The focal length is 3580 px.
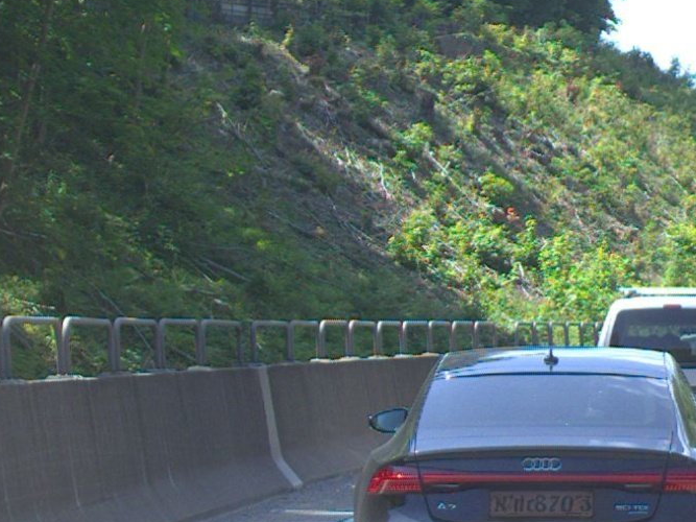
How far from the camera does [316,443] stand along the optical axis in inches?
1294

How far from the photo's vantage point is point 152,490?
24791mm

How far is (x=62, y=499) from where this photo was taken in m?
21.8

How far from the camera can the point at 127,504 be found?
78.7 feet

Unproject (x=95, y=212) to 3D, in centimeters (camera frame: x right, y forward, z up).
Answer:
(-543, 7713, 104)

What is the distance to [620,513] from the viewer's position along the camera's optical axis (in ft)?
52.7

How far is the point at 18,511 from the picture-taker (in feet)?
67.2

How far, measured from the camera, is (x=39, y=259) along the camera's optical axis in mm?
77987

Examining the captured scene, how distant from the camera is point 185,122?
7821cm

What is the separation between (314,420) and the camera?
109 ft
